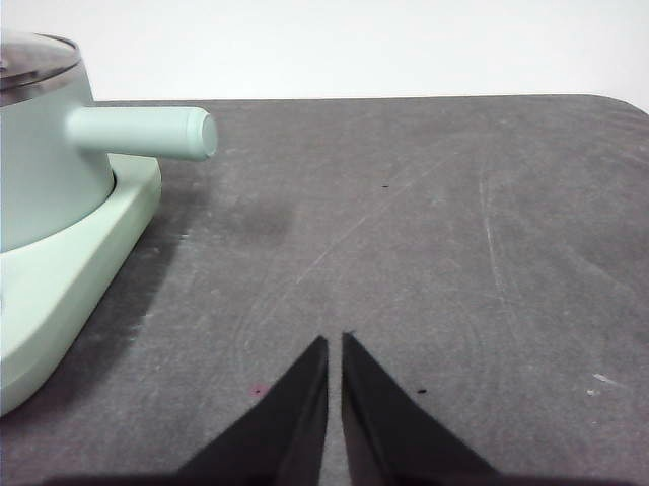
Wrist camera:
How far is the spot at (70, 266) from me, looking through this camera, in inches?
10.0
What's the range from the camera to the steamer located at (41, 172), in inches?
10.4
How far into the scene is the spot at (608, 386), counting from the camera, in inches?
10.0
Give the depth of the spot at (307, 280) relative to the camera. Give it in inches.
13.1
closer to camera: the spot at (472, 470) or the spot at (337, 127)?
spot at (472, 470)
